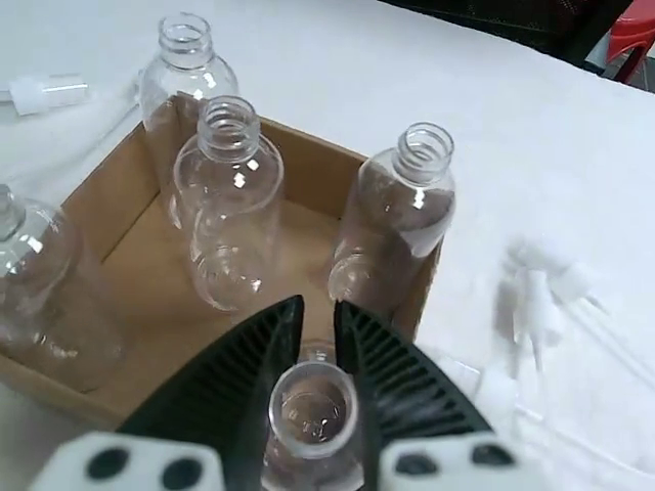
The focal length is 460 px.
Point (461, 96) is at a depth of 37.2 cm.
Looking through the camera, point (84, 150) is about 28.2 cm away.
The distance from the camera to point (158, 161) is 23.3 cm.
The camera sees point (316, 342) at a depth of 23.6 cm.
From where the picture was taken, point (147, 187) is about 24.7 cm away.
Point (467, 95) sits 37.4 cm from the camera.
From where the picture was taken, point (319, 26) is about 39.4 cm away.
